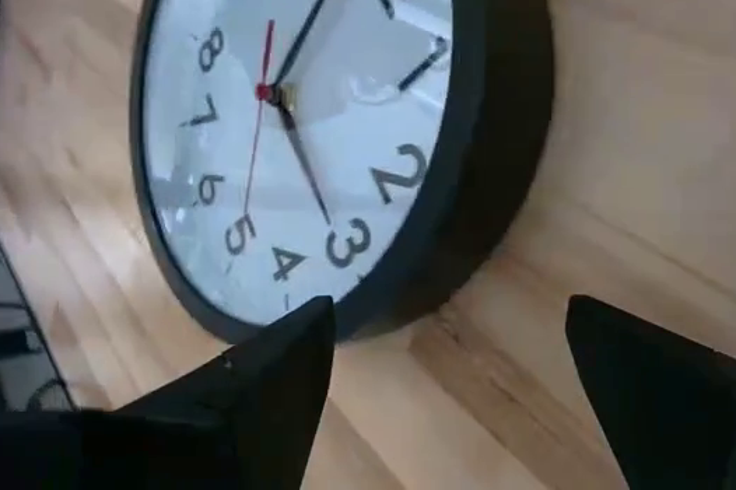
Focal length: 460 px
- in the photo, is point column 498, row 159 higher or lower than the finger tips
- In the photo, point column 498, row 159 appears higher than the finger tips.
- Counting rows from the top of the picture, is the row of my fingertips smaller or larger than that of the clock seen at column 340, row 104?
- The row number is larger for the fingertips.
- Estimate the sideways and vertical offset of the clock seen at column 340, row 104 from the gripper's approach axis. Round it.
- To center the clock seen at column 340, row 104 on the tool axis, the gripper moves 0.04 m to the left and 0.04 m up.
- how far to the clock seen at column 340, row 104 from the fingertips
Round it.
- Distance from the claw tips to the clock seen at column 340, row 104 is estimated at 0.09 m.
